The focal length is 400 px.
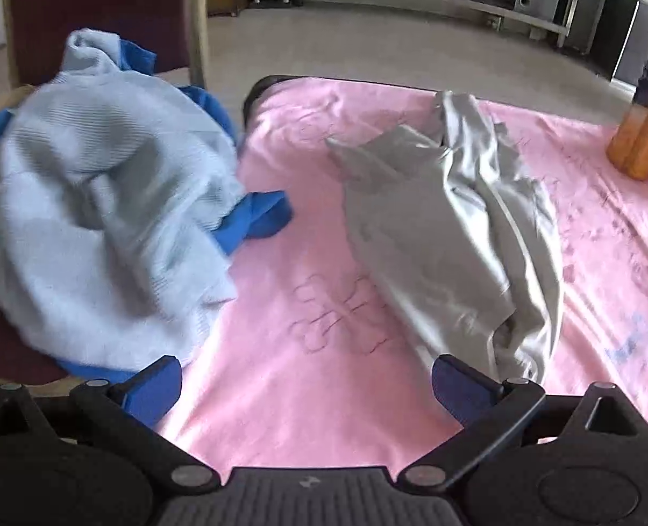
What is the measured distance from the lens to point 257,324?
12.55 inches

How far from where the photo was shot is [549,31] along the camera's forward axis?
1.867 m

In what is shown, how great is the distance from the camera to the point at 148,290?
0.751 ft

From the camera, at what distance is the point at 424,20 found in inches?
76.16

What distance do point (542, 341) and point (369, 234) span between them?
0.189 meters

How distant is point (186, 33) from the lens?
16.43 inches

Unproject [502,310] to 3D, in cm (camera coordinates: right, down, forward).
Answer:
(14.8, 4.0, 30.6)

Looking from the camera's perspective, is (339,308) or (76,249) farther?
(339,308)

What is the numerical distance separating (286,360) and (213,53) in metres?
1.676

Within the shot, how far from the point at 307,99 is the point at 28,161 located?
1.343 ft

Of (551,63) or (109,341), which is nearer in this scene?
(109,341)

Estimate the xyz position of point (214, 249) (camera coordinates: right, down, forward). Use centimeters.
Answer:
(-7.4, -0.9, 26.4)

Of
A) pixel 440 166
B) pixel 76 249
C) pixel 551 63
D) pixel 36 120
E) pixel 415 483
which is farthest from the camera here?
pixel 551 63

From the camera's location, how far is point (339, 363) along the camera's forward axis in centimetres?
30.4

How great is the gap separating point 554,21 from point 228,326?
2.542 m

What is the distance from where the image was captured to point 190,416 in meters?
0.272

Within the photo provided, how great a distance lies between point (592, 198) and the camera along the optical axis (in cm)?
45.2

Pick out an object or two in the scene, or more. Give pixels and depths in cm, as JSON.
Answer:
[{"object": "crumpled grey garment", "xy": [447, 229], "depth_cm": 34.1}, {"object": "pink cloth", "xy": [308, 401], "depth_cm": 28.3}]
